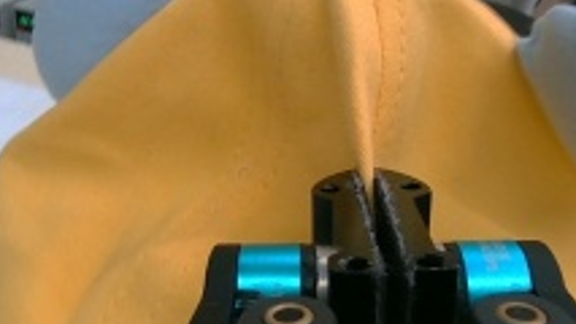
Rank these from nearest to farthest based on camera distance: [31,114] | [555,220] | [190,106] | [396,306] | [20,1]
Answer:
[396,306], [555,220], [190,106], [31,114], [20,1]

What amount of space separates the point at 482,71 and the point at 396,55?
0.020m

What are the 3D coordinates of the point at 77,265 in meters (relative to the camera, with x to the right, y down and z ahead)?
(-0.046, 0.023, 0.129)

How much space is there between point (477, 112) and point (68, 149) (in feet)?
0.295

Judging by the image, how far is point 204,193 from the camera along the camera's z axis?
13.2 cm

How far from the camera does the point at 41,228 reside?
0.130m

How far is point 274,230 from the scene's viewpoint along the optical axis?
0.125 m

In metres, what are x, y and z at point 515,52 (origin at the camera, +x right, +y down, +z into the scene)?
(0.049, -0.023, 0.126)

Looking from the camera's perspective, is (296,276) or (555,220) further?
(555,220)

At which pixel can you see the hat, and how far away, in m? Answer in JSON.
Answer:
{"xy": [179, 176], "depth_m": 0.137}

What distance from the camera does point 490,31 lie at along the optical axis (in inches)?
5.16

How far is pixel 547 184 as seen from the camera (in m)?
0.119

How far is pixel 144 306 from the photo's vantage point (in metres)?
0.114

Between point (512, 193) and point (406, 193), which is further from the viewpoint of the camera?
point (512, 193)

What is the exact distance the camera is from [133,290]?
0.117 m

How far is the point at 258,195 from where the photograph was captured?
0.126 meters

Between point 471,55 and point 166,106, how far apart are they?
7.1cm

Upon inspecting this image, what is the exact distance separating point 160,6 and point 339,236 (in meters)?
0.078
